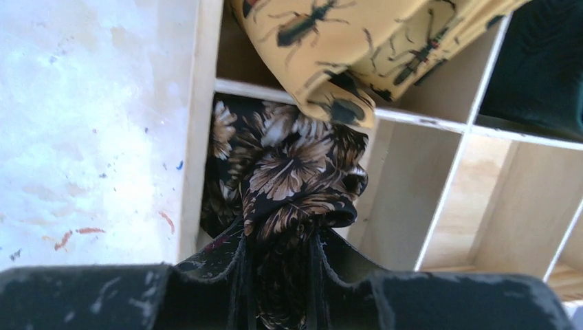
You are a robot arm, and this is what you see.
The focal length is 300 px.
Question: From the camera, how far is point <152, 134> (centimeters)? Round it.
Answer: 13

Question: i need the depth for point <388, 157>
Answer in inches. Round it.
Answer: 7

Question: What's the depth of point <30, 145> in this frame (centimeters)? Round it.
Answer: 12

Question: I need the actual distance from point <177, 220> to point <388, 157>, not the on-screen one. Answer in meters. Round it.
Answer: 0.12

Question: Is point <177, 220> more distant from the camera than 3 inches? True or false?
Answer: true

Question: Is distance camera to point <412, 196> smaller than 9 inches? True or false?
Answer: true

